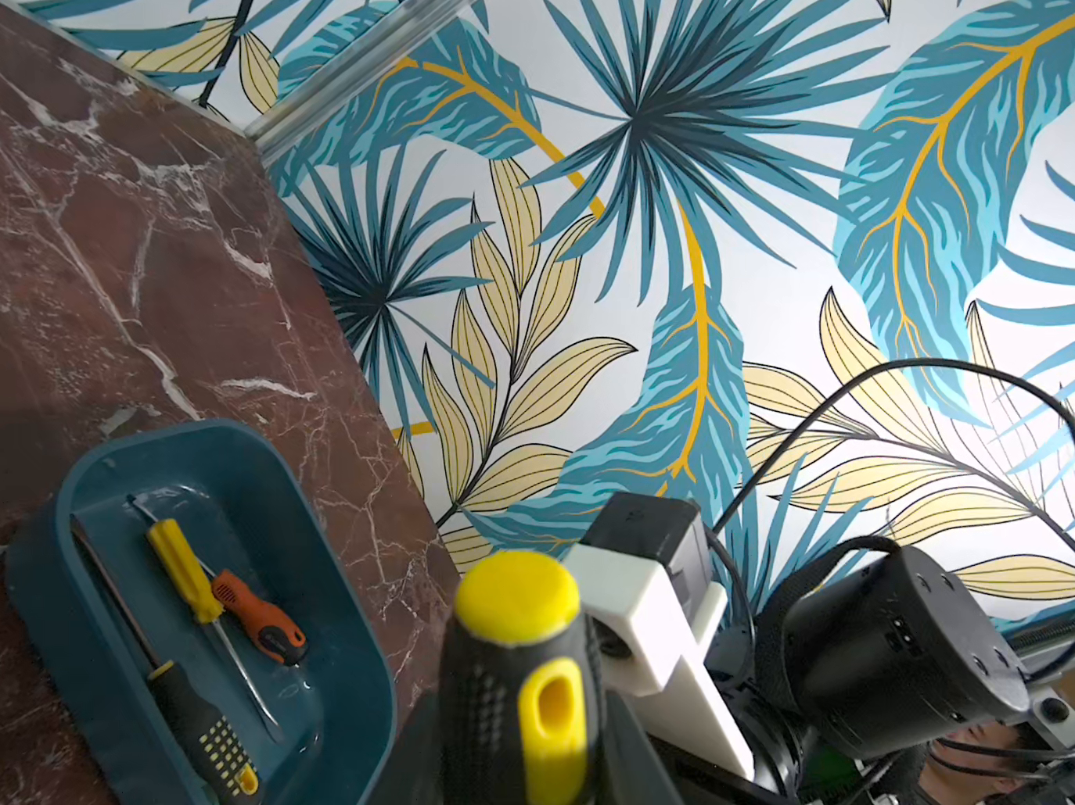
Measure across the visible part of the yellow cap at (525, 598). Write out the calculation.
Physical size ≈ 1.6 cm
Endpoints: (455, 598), (579, 598)
Size in the image = 579 - 455 = 124 px
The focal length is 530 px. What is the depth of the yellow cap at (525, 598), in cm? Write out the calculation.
Depth = focal length × physical size / size in the image = 530 × 1.6 / 124 = 6.8 cm
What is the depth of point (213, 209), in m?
0.562
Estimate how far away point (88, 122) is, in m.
0.453
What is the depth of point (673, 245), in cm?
66.8
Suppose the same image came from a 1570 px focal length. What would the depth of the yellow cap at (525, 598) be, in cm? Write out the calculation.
Depth = focal length × physical size / size in the image = 1570 × 1.6 / 124 = 20.3 cm
